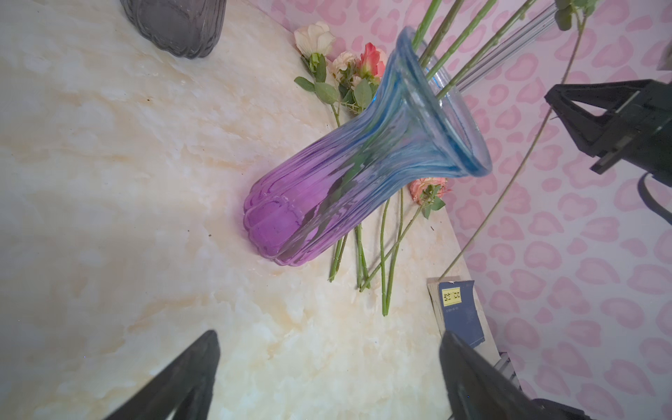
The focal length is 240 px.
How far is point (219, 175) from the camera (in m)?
0.270
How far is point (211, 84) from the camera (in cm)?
31.2
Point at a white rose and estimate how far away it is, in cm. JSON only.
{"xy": [313, 38], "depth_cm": 46.1}
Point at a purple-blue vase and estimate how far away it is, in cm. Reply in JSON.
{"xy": [414, 137], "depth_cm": 13.5}
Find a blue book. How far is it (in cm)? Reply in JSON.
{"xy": [460, 320], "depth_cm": 49.3}
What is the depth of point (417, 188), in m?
0.570
